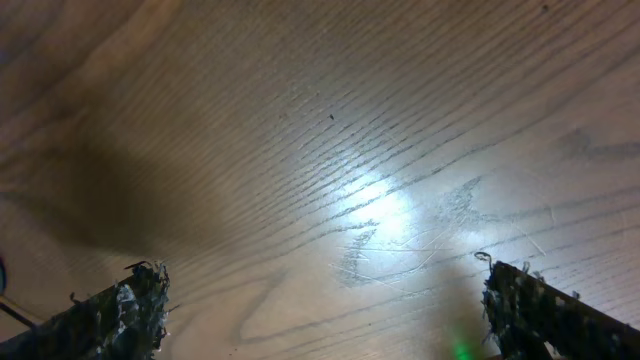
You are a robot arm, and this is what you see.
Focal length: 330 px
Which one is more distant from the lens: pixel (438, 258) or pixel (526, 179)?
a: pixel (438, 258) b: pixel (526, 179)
a: pixel (438, 258)
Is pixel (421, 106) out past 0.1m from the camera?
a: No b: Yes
b: Yes
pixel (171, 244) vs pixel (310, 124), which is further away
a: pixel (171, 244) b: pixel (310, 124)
a: pixel (171, 244)
